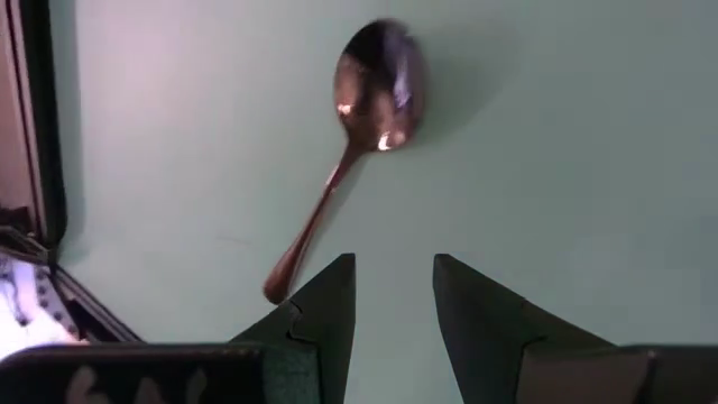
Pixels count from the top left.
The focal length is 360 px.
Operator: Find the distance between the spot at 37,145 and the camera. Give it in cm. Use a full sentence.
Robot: The camera is separated from the spot at 37,145 by 25.8 cm.
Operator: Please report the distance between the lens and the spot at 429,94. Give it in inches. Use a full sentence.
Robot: In camera coordinates, the spot at 429,94 has a depth of 5.4 in.
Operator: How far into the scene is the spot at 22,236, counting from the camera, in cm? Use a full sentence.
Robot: The range from the camera to the spot at 22,236 is 31.4 cm.
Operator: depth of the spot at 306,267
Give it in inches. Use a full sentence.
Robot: The z-distance from the camera to the spot at 306,267 is 8.0 in.
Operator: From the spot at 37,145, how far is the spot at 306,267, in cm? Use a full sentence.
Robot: The spot at 306,267 lies at a distance from the spot at 37,145 of about 22.4 cm.
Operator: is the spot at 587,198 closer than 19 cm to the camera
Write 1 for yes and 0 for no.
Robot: 1
